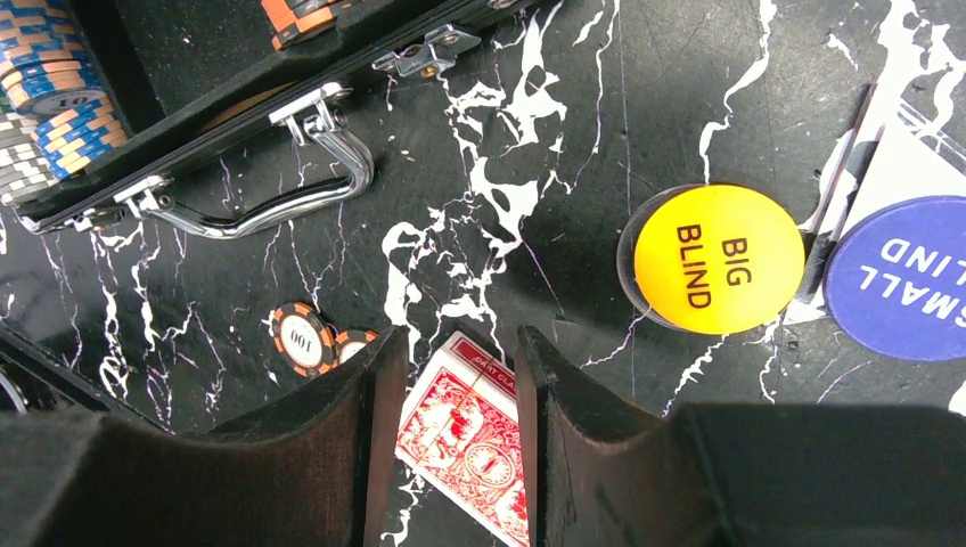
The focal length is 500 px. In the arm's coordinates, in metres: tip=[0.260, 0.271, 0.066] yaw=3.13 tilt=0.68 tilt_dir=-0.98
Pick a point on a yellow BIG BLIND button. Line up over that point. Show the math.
Yellow BIG BLIND button: at (719, 260)
Where the gripper would land: (516, 284)
Gap right in the picture ≈ 0.070 m
Gap up in the picture ≈ 0.021 m
Picture right, in the arm's axes = (cos(yaw), sin(yaw)) = (cos(3.13), sin(3.13)) = (-1.000, 0.012)
Picture up, in the arm's axes = (-sin(yaw), cos(yaw)) = (-0.012, -1.000)
Move = gap right × picture right + gap up × picture up = 0.070 × (-1.000, 0.012) + 0.021 × (-0.012, -1.000) = (-0.070, -0.020) m
New position = tip + move = (0.260, 0.271) + (-0.070, -0.020) = (0.190, 0.251) m
Length of the move = √((-0.070)² + (-0.020)²) = 0.073 m
Lined up before the move (within 0.02 m)? 0.073 ≥ 0.02, so no
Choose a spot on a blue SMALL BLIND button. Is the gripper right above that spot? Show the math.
Blue SMALL BLIND button: at (906, 279)
Where the gripper would land: (516, 284)
Gap right in the picture ≈ 0.118 m
Gap up in the picture ≈ 0.021 m
Picture right, in the arm's axes = (cos(yaw), sin(yaw)) = (cos(3.13), sin(3.13)) = (-1.000, 0.012)
Picture up, in the arm's axes = (-sin(yaw), cos(yaw)) = (-0.012, -1.000)
Move = gap right × picture right + gap up × picture up = 0.118 × (-1.000, 0.012) + 0.021 × (-0.012, -1.000) = (-0.118, -0.020) m
New position = tip + move = (0.260, 0.271) + (-0.118, -0.020) = (0.142, 0.251) m
Length of the move = √((-0.118)² + (-0.020)²) = 0.120 m
Lined up (within 0.02 m)? 0.120 ≥ 0.02, so no
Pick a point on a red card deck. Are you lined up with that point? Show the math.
Red card deck: at (473, 440)
Where the gripper would land: (516, 284)
Gap right in the picture ≈ -0.011 m
Gap up in the picture ≈ -0.065 m
Picture right, in the arm's axes = (cos(yaw), sin(yaw)) = (cos(3.13), sin(3.13)) = (-1.000, 0.012)
Picture up, in the arm's axes = (-sin(yaw), cos(yaw)) = (-0.012, -1.000)
Move = gap right × picture right + gap up × picture up = -0.011 × (-1.000, 0.012) + (-0.065) × (-0.012, -1.000) = (0.012, 0.065) m
New position = tip + move = (0.260, 0.271) + (0.012, 0.065) = (0.272, 0.336) m
Length of the move = √(0.012² + 0.065²) = 0.066 m
Lined up (within 0.02 m)? 0.066 ≥ 0.02, so no
